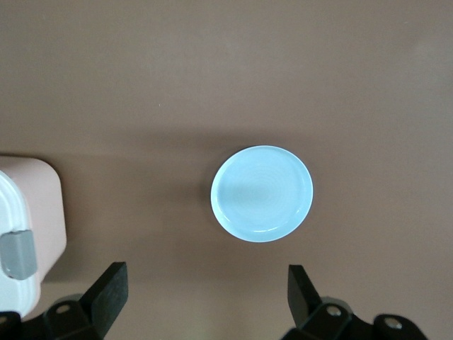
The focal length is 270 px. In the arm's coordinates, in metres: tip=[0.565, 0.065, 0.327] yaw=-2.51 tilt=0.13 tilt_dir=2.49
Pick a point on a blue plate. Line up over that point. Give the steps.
Blue plate: at (262, 190)
Spot straight below the gripper: (212, 159)
Gap right in the image ≈ 0.089 m
Gap up in the image ≈ -0.060 m
Image right, in the arm's axes = (cos(yaw), sin(yaw)) = (cos(-2.51), sin(-2.51)) = (-0.807, -0.590)
Image up, in the arm's axes = (-sin(yaw), cos(yaw)) = (0.590, -0.807)
Move = gap right · image right + gap up · image up = 0.089 · (-0.807, -0.590) + (-0.060) · (0.590, -0.807) = (-0.107, -0.004) m
Goal = tip + move = (0.565, 0.065) + (-0.107, -0.004) = (0.458, 0.061) m
Length of the move = √((-0.107)² + (-0.004)²) = 0.107 m
Lined up to begin with (within 0.02 m)? 0.107 ≥ 0.02, so no
